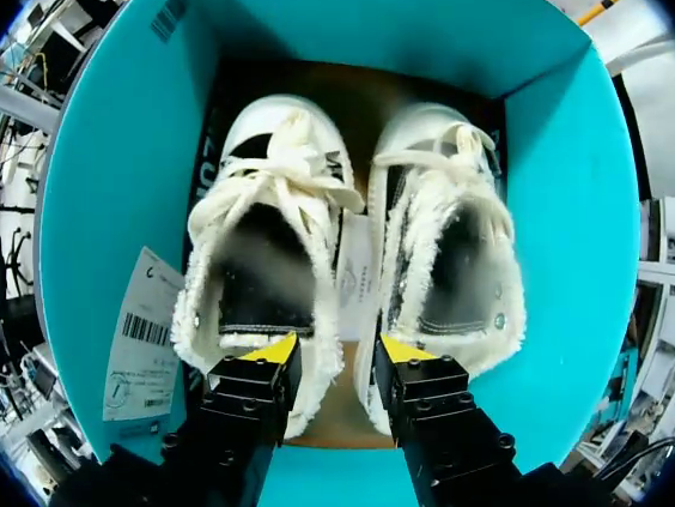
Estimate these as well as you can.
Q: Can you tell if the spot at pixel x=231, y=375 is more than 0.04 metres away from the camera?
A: Yes
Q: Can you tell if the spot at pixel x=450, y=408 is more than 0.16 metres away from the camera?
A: No
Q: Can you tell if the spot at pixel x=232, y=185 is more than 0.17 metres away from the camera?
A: No
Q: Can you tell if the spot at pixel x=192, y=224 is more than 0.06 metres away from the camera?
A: Yes
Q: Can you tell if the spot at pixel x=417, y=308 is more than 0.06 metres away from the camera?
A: Yes
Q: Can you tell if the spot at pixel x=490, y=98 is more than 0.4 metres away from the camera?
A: No
